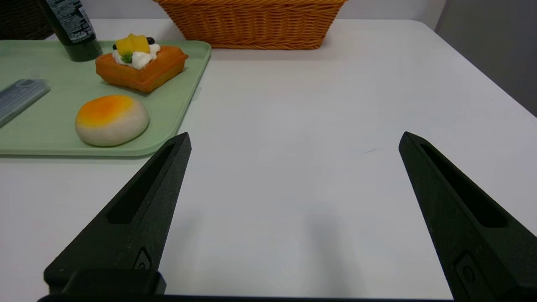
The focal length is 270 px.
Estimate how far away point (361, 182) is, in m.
0.24
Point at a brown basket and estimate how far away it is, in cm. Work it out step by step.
Position in the image: (260, 24)
Edge pixels: (175, 24), (330, 24)
Size in pixels = 330 - 175 = 155 px
Physical size ≈ 23.4 cm
Depth = focal length · physical size / size in pixels = 270 · 23.4 / 155 = 40.8 cm
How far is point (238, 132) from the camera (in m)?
0.29
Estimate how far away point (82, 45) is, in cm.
40.2
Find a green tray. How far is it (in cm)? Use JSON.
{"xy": [38, 133], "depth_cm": 28.2}
